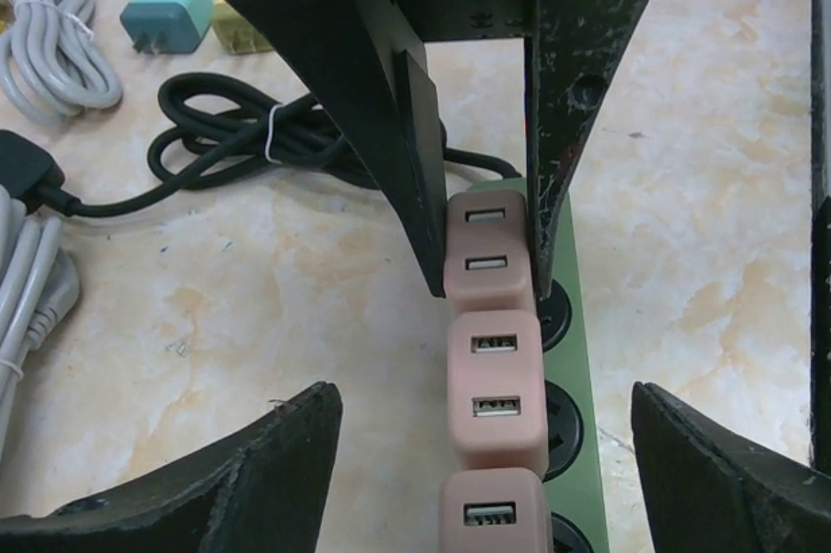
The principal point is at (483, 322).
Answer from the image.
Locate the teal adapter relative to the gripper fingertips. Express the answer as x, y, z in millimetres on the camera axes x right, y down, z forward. (-198, -206, 214)
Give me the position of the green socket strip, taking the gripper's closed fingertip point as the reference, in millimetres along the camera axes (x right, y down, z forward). (29, 36, 35)
